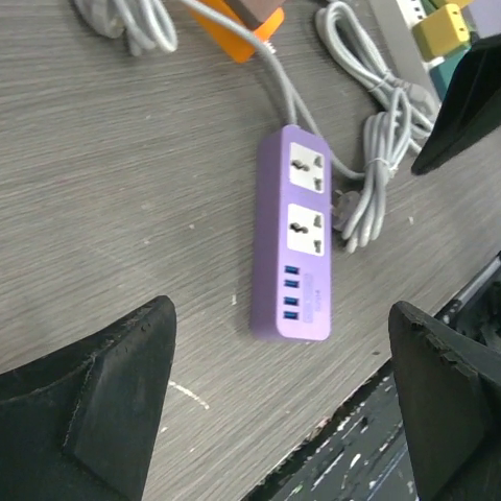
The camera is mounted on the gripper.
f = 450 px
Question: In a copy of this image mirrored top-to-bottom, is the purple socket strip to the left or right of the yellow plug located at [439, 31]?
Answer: left

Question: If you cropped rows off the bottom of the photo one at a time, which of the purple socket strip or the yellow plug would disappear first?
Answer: the purple socket strip

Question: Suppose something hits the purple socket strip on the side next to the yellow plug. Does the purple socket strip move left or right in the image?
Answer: left

